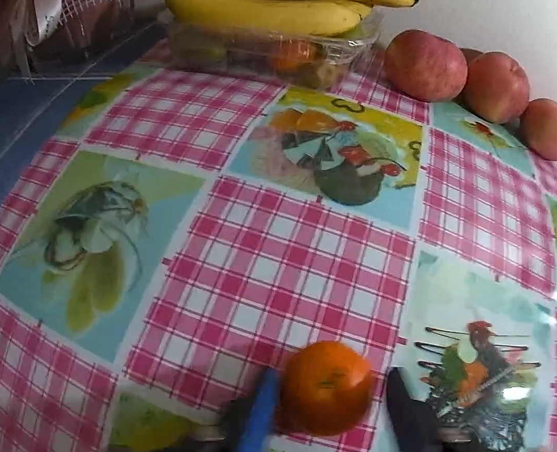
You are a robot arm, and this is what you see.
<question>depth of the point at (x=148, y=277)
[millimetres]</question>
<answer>~155 millimetres</answer>
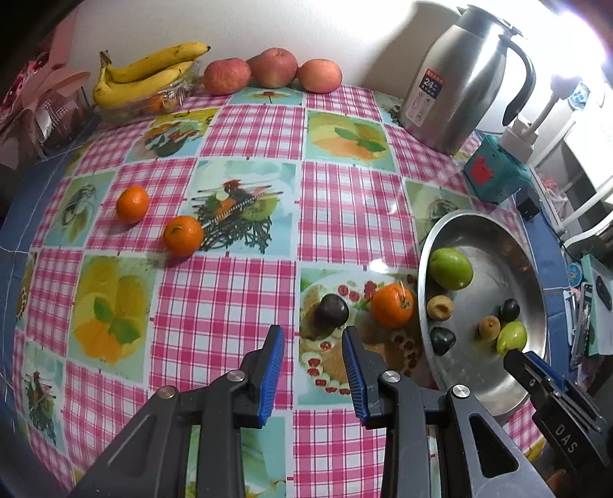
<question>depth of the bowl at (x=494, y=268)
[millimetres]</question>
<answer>~237 millimetres</answer>
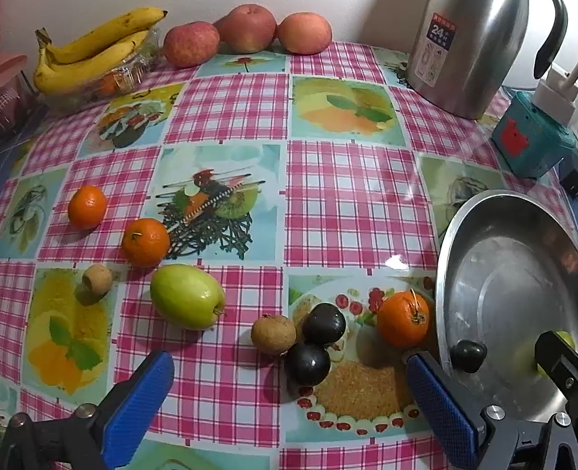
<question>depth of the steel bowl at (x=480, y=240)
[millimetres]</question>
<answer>~206 millimetres</answer>
